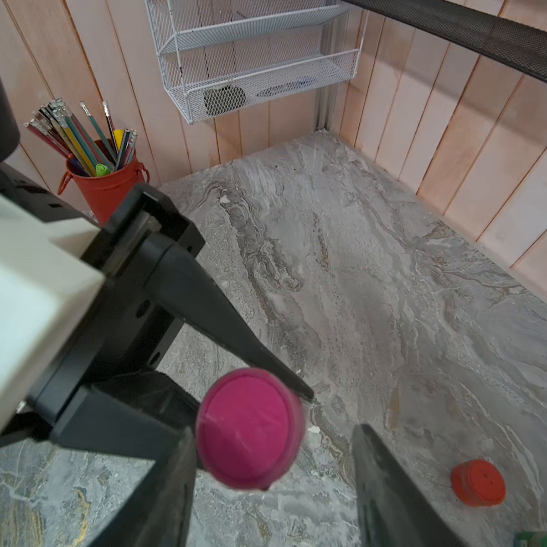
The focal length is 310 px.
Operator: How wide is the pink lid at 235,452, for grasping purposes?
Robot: 3.4 cm.
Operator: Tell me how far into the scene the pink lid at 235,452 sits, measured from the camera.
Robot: 9.5 cm.
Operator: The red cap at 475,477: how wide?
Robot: 4.4 cm.
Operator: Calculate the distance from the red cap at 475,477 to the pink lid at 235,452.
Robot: 29.8 cm.
